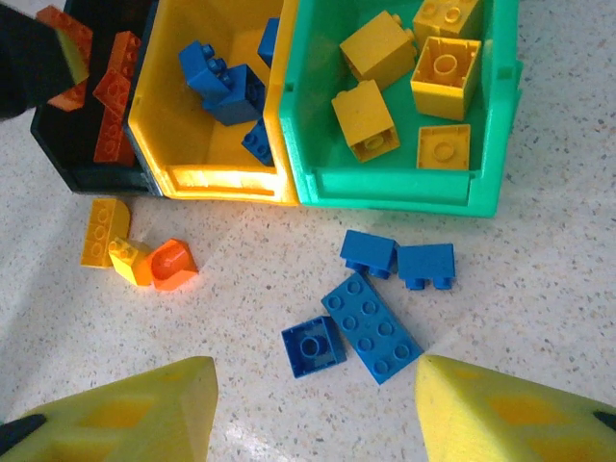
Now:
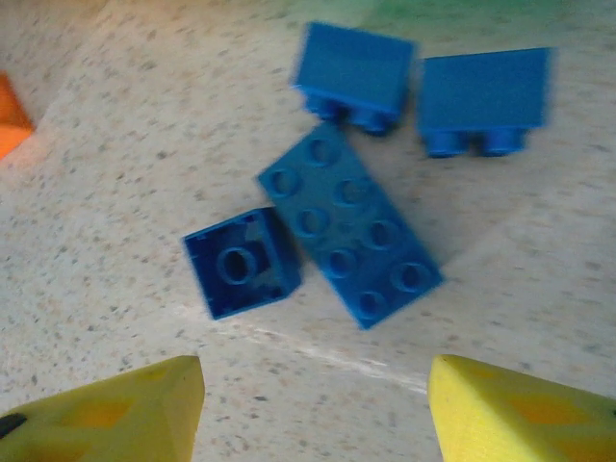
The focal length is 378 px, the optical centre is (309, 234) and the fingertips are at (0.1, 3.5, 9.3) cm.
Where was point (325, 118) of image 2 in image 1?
[356, 271]
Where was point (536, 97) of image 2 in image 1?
[452, 263]
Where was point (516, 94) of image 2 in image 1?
[442, 262]
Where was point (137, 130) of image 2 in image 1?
[255, 273]
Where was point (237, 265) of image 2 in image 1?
[310, 346]
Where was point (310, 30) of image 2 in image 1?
[347, 233]
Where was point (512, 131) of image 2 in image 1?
[444, 278]
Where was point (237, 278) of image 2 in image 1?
[309, 354]
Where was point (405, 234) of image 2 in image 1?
[399, 329]
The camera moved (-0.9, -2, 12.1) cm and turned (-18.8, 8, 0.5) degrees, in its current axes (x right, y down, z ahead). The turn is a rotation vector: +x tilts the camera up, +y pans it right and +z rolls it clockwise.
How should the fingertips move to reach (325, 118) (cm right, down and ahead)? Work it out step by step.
In image 1: (356, 271)
Lens distortion: small
Without the rotation = (356, 271) rotated by (18.8, -8, -0.5) degrees = (303, 145)
Shift in y = 145 - 118 = 27 px
Pixels from centre = 145 - 234 = -89 px
Depth = (focal length * move down - pixels from centre * move ahead) / shift = (378 * (-2) - (-89) * 12.1) / 27 = (-756 - (-1076.9)) / 27 = 320.9 / 27 = 11.9 cm
Right of the camera = (x - centre x) * depth / focal length = (325 - 309) * 11.9 / 378 = 0.5 cm
Down from the camera = (y - centre y) * depth / focal length = (118 - 234) * 11.9 / 378 = -3.7 cm
Offset = (right, down, depth) - fingertips = (0.5, -3.7, 11.9) - (0.1, 3.5, 9.3) = (0.4, -7.2, 2.6) cm
Between the fingers? no
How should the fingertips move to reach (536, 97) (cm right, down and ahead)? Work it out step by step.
In image 1: (452, 263)
Lens distortion: small
Without the rotation = (452, 263) rotated by (18.8, -8, -0.5) degrees = (397, 137)
Shift in x = 397 - 536 = -139 px
Pixels from centre = 397 - 309 = 88 px
Depth = (focal length * move right - pixels from centre * move ahead) / shift = (378 * (-0.9) - 88 * 12.1) / (-139) = (-340.2 - 1064.8) / (-139) = -1405 / (-139) = 10.1 cm
Right of the camera = (x - centre x) * depth / focal length = (536 - 309) * 10.1 / 378 = 6.1 cm
Down from the camera = (y - centre y) * depth / focal length = (97 - 234) * 10.1 / 378 = -3.7 cm
Offset = (right, down, depth) - fingertips = (6.1, -3.7, 10.1) - (0.1, 3.5, 9.3) = (6.0, -7.2, 0.8) cm
Between the fingers? no
